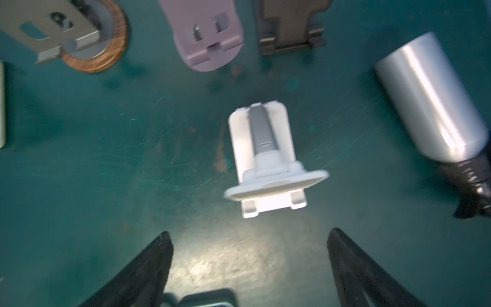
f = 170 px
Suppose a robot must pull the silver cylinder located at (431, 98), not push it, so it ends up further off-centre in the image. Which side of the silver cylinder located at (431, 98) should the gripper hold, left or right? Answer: Right.
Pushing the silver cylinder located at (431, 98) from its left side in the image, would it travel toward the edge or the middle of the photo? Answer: The edge.
